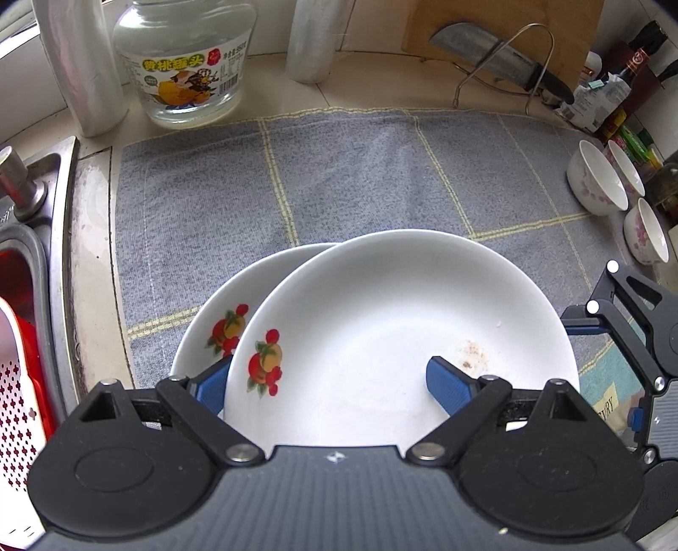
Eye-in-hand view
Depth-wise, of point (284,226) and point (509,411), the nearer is point (509,411).
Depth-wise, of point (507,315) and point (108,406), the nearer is point (108,406).
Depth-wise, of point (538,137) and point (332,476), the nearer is point (332,476).
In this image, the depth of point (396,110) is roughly 27.4 centimeters.
